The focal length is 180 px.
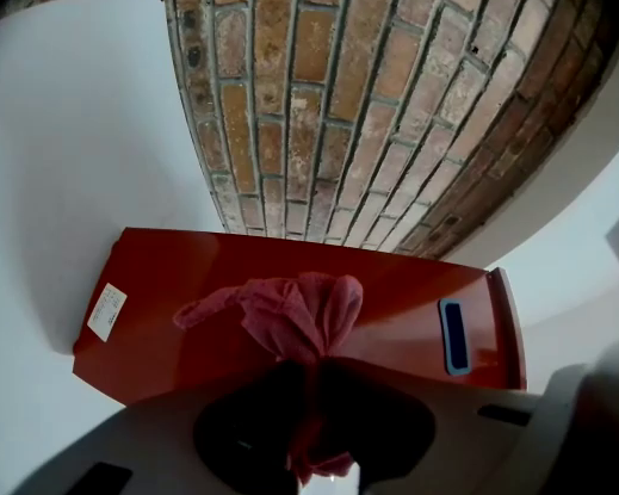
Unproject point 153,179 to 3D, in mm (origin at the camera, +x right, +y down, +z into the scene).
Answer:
(-241, -114, 221)

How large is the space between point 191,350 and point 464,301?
0.921ft

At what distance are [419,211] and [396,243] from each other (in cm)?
14.0

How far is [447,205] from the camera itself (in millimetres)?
381

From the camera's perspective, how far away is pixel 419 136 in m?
0.272

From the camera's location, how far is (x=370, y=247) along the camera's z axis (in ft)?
1.822

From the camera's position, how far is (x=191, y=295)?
13.4 centimetres

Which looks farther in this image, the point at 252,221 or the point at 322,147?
the point at 252,221

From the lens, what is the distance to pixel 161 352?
102 millimetres

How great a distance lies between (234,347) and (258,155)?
0.341 meters

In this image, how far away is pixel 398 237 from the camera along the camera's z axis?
503mm

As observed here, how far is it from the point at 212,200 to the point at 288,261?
37.8cm

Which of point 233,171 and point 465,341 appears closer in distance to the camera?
point 465,341

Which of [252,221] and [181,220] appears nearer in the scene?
[181,220]

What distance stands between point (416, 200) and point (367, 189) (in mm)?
127

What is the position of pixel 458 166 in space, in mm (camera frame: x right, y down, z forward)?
(306, -177, 297)

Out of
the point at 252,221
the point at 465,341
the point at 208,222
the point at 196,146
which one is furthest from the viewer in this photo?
the point at 252,221

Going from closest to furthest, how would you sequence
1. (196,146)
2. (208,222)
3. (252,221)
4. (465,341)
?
(465,341) < (196,146) < (208,222) < (252,221)

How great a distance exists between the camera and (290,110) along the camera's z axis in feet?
0.866

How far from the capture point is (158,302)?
0.125 m

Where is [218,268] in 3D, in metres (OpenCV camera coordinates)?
(-0.084, 0.018, 0.153)

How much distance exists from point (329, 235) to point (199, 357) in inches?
17.81

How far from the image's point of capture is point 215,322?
122 millimetres
